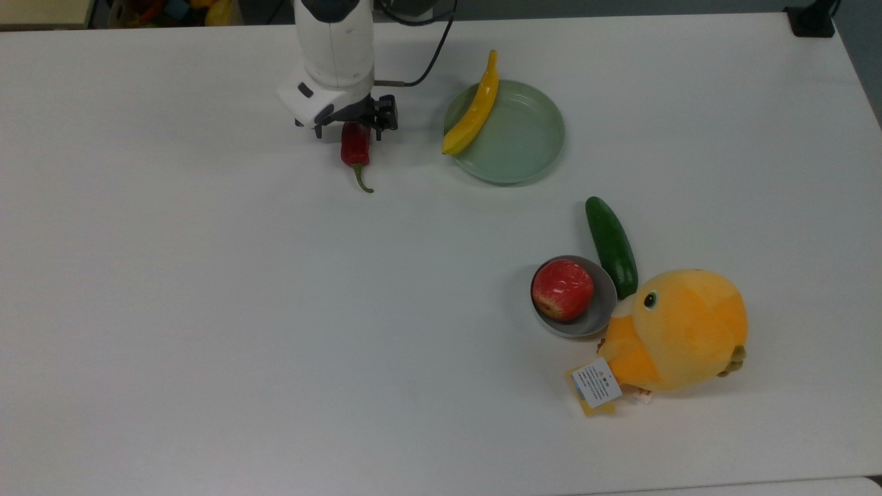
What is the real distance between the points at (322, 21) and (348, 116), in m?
0.205
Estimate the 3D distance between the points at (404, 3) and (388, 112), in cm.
18.2
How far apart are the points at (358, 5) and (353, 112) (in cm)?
20.7
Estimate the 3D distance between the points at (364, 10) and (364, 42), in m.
0.042
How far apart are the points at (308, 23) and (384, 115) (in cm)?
25.0
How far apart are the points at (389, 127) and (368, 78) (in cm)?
15.7
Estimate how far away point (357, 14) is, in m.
0.652
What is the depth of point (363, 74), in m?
0.755
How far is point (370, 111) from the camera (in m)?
0.881
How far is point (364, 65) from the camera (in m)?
0.744
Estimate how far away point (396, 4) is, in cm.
73.4
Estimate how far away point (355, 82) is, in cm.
75.7
